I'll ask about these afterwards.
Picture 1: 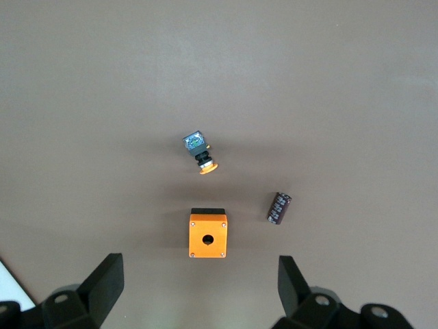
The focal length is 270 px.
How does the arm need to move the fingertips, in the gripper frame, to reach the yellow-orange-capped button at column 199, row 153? Go 2.6 centimeters to the left, 4.4 centimeters up and 34.5 centimeters forward.
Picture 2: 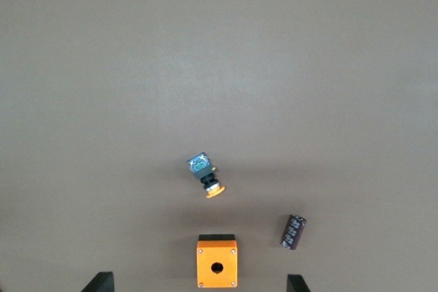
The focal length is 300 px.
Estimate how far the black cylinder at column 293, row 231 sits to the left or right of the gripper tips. Just about 14.9 centimeters to the right.
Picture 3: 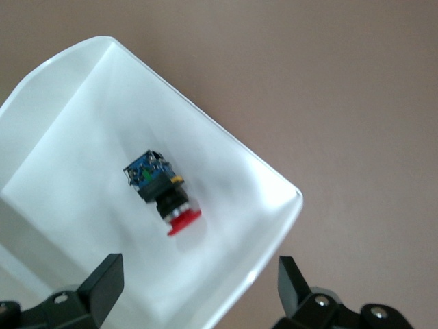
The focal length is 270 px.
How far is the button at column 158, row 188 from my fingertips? I estimate 10.2 centimeters.
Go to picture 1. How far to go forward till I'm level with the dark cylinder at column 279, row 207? Roughly 37.1 centimeters ahead of the tips.
